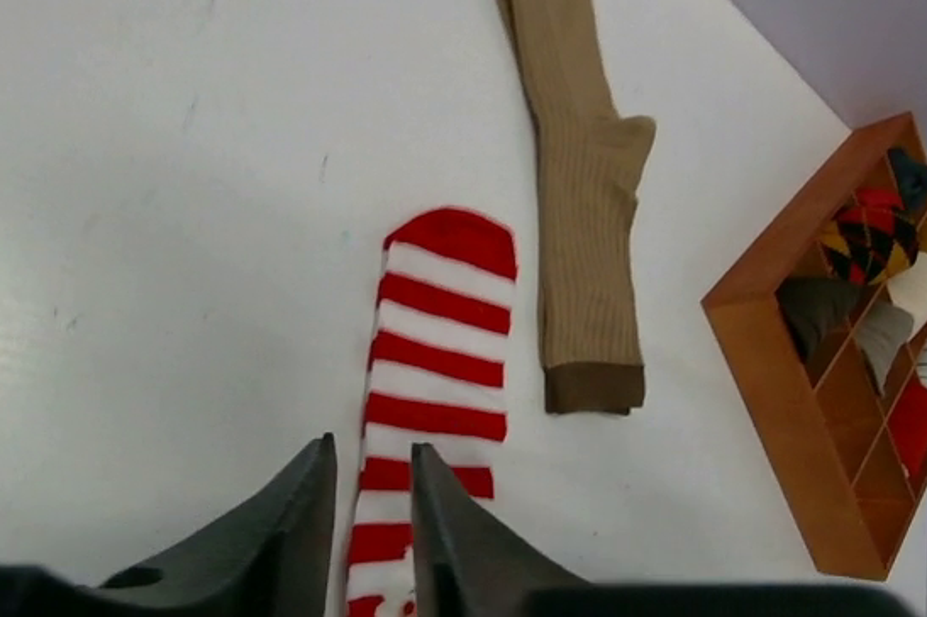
If the tan sock at (593, 151) and the red-and-white striped sock at (446, 287) got mixed up and traded places, where would the red-and-white striped sock at (446, 287) sit relative to the tan sock at (593, 151) afterward, left or right? right
Sliding the red-and-white striped sock at (446, 287) away from the tan sock at (593, 151)? Push it left or right, as the camera sees it? left
